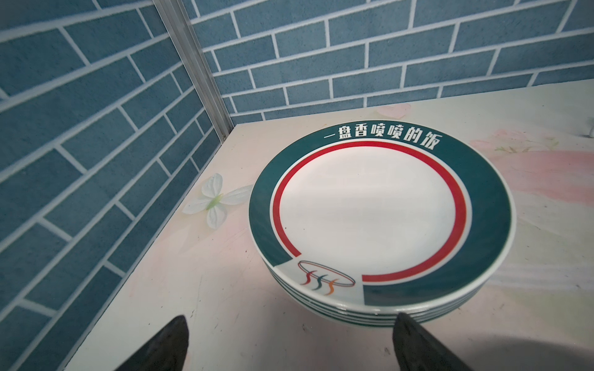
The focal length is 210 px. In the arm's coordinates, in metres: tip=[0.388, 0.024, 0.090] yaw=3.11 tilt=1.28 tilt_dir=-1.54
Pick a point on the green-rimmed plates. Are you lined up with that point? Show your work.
Green-rimmed plates: pixel (379, 224)
Spot straight below the gripper: (309, 365)
Offset right in the picture ≈ 0.073 m
Offset up in the picture ≈ 0.086 m
Picture right, in the arm's axes = (cos(yaw), sin(yaw)) = (cos(3.11), sin(3.11)) = (-1.000, 0.032)
Picture up, in the arm's axes = (-sin(yaw), cos(yaw)) = (-0.032, -1.000)
Move = offset right × picture right + offset up × picture up = 0.073 × (-1.000, 0.032) + 0.086 × (-0.032, -1.000) = (-0.076, -0.084) m
Target = tip + move = (0.388, 0.024) + (-0.076, -0.084) = (0.312, -0.060) m
Distance to move = √((-0.076)² + (-0.084)²) = 0.113 m
Lined up (within 0.02 m)? 0.113 ≥ 0.02, so no
